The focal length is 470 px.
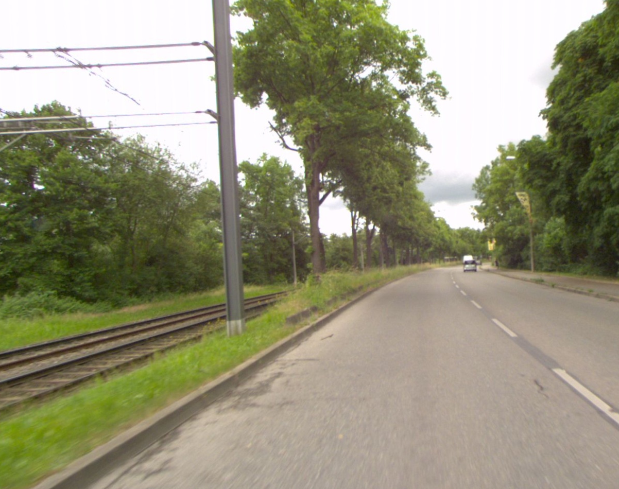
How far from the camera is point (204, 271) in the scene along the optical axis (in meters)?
40.4

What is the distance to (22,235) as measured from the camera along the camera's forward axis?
86.6ft

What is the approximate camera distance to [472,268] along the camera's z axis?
61.3m

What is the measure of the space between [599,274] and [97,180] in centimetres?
2833

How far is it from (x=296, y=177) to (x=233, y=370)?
5452cm

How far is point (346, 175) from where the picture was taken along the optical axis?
83.2ft

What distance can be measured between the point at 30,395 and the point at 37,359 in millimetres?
6480

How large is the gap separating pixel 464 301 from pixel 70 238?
21.3 m

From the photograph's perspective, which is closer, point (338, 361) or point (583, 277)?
point (338, 361)

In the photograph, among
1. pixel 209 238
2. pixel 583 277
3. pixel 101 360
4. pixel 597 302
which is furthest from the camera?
pixel 209 238

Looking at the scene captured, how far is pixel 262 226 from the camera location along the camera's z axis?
54.1 meters

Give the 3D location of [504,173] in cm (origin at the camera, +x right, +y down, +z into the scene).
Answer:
(2286, -838, 5112)

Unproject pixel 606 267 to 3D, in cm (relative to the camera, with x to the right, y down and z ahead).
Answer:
(1958, 145, 2732)

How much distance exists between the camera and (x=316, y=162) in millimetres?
18908

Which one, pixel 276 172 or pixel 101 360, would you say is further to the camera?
pixel 276 172

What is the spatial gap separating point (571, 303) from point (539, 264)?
91.2ft

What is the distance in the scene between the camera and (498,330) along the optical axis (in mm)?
10755

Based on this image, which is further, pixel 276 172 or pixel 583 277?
pixel 276 172

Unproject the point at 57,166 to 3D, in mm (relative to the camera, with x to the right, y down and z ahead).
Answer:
(-11800, -3757, 26857)

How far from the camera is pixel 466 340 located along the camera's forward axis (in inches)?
387

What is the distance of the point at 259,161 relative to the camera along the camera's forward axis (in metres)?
56.9

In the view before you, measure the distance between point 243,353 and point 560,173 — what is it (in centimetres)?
2164

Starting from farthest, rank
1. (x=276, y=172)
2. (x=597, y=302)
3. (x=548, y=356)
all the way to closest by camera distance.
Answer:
(x=276, y=172), (x=597, y=302), (x=548, y=356)
